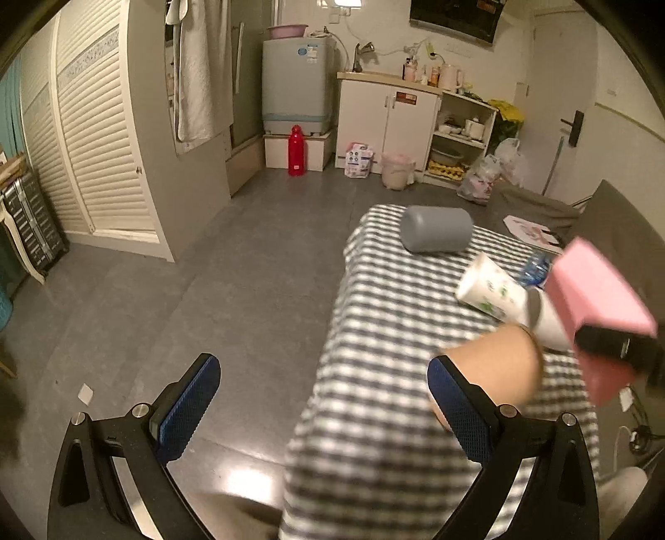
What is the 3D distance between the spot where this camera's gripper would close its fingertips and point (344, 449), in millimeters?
115

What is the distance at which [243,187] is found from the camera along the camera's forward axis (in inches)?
63.22

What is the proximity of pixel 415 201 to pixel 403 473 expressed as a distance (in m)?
1.692

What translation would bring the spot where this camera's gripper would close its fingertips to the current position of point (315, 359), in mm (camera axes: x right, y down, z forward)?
(-24, 204, 658)

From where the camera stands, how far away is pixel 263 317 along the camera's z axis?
890 millimetres

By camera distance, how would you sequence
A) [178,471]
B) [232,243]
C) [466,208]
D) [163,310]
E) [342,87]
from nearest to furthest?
[178,471]
[163,310]
[232,243]
[342,87]
[466,208]

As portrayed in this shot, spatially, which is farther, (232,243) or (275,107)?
(275,107)

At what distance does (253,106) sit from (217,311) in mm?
1487

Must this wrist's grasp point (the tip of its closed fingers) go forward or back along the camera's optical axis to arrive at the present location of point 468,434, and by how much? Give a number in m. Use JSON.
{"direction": "back", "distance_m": 0.064}

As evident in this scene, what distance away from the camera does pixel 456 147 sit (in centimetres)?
168.4

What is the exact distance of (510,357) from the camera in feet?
0.519

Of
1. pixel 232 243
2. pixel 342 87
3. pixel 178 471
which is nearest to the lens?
pixel 178 471

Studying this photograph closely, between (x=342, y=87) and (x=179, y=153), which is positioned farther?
(x=342, y=87)

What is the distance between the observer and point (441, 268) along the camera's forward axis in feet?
1.139

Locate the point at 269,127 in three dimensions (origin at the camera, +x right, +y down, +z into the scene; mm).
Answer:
(-397, -1176, 1632)

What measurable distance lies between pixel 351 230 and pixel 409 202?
583 mm

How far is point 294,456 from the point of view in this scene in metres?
0.189

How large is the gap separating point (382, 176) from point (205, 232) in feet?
4.062

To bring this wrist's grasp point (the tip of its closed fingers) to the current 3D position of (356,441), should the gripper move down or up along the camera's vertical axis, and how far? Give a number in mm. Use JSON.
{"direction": "down", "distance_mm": 98}

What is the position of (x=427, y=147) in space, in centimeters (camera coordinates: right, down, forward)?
(78.8, -103.0, 160.5)

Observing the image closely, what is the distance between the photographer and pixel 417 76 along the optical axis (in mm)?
1317

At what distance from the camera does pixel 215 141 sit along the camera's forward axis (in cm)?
112.5

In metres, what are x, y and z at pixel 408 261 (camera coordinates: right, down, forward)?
(0.123, -0.032, 0.352)

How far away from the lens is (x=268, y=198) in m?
1.496

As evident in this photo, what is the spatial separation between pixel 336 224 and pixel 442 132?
1232 mm

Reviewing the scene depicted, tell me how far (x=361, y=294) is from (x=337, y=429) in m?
0.160

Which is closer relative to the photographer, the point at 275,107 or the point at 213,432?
the point at 213,432
